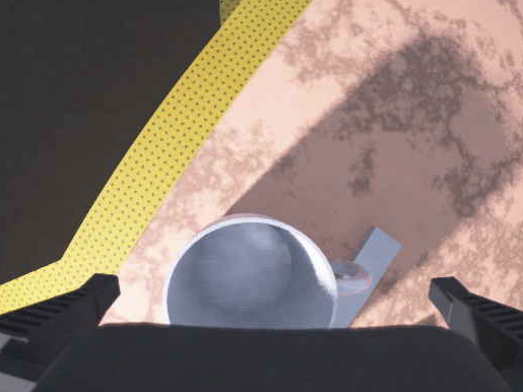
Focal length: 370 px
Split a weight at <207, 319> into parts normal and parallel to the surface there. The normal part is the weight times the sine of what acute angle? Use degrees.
5
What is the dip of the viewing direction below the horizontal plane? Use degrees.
85
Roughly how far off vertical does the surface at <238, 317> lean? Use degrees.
8
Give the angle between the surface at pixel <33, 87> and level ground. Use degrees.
90
